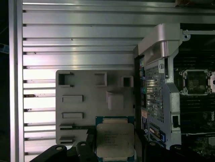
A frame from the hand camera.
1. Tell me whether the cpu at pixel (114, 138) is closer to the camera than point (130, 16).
yes
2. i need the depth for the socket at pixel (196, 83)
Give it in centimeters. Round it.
38 cm
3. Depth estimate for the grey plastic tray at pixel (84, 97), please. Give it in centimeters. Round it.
37 cm
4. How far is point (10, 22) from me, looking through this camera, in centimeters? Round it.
37 cm
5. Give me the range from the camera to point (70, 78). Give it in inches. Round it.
15 in
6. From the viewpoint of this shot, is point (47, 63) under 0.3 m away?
no
